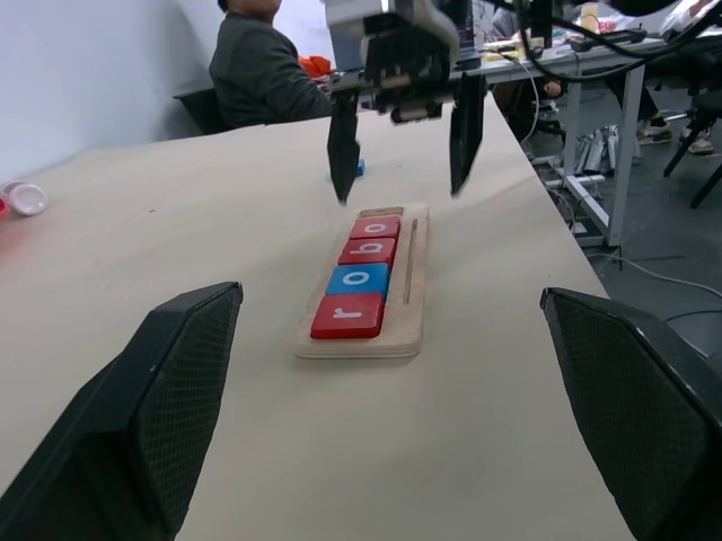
- Between point (470,158) and point (360,333), which is nearer the lens?
1: point (470,158)
2: point (360,333)
- 2
- From where this photo was taken, how far away is point (671,520)?
1: 61 mm
2: 43 mm
- 1
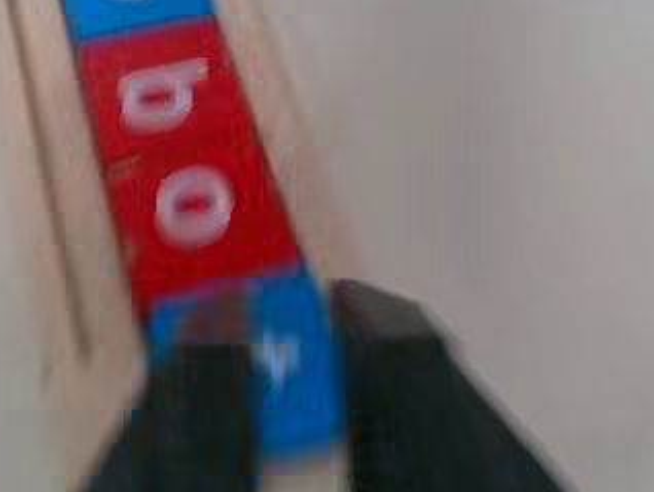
- From where this photo was taken, how far away is point (130,186)?
1: 44 mm
2: 143 mm
3: 24 mm
4: 79 mm
- 2
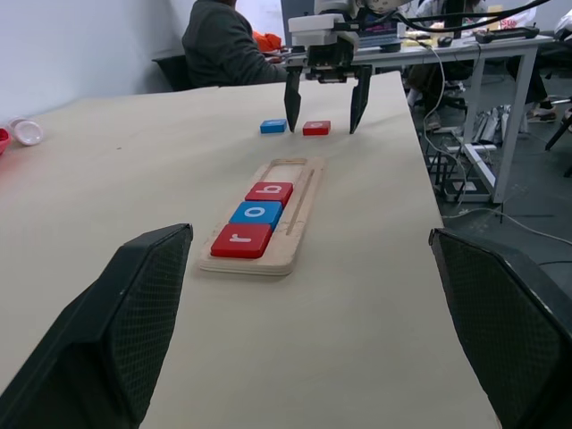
- From where this photo was taken, how far away is point (127,309)?
1: 93 mm
2: 61 mm
3: 40 mm
- 2
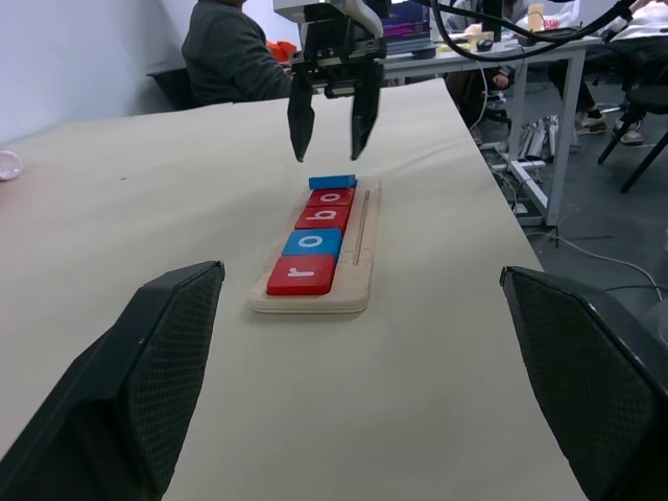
- From where this photo was taken, how far away is point (326,330)?
1: 51 mm
2: 340 mm
3: 96 mm
4: 180 mm
- 4
